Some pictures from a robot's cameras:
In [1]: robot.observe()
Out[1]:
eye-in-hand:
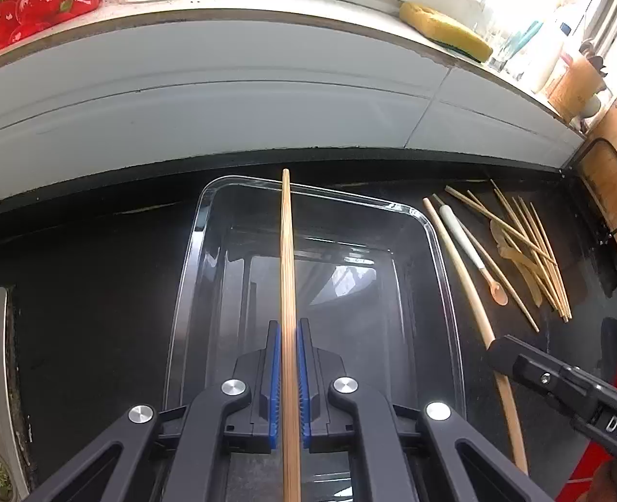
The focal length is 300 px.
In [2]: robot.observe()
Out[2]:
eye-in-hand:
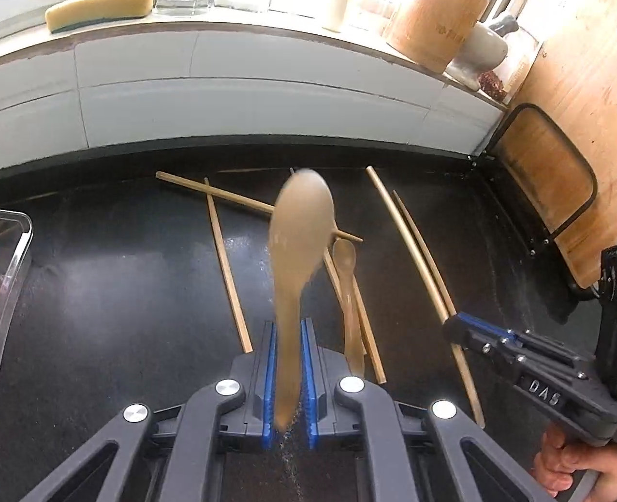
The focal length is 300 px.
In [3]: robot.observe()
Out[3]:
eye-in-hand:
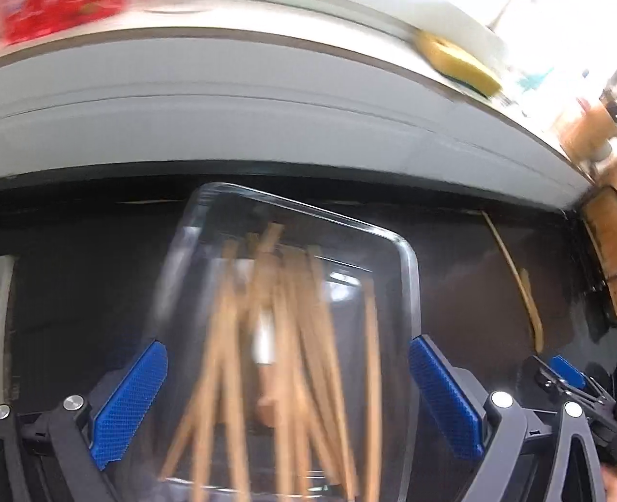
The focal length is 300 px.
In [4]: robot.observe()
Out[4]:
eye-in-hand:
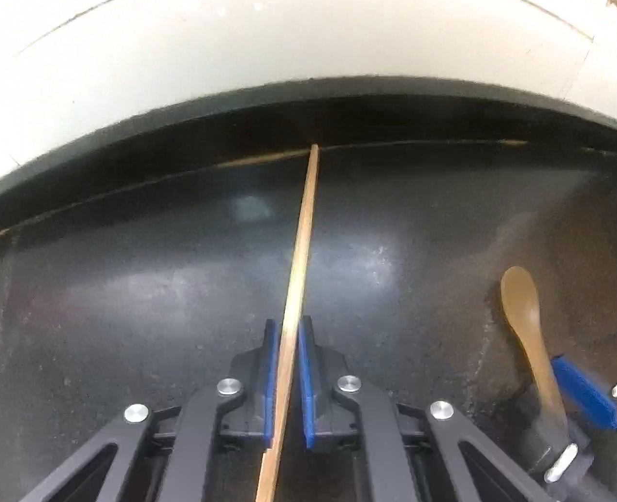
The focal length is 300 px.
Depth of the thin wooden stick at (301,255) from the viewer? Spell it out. fourteen centimetres
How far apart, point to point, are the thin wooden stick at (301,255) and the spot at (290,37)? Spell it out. eleven centimetres
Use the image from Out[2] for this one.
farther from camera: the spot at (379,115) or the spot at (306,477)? the spot at (379,115)
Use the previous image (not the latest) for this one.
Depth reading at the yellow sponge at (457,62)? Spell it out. twenty-two centimetres
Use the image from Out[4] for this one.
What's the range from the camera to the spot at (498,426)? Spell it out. eleven centimetres
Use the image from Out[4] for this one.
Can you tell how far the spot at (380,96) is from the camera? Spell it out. fifteen centimetres
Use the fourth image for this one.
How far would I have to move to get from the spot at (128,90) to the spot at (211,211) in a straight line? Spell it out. nine centimetres
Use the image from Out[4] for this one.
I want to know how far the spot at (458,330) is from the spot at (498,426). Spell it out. six centimetres
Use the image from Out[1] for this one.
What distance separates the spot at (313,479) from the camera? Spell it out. seventeen centimetres
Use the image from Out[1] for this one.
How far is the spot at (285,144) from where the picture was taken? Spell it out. twenty-seven centimetres
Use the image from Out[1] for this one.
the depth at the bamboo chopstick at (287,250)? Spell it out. fourteen centimetres
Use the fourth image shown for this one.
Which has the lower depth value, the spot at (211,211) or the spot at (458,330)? the spot at (458,330)
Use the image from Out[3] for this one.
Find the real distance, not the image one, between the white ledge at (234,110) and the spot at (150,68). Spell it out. eight centimetres
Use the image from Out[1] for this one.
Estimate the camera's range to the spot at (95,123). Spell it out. sixteen centimetres
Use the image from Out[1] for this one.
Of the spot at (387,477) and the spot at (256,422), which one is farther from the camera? the spot at (256,422)
